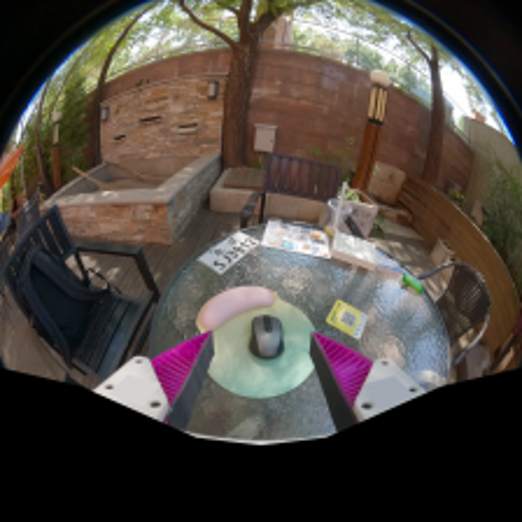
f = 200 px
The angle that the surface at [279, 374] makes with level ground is 1°.
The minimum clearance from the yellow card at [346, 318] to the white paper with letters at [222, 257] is 26.3 cm.
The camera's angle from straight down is 51°.
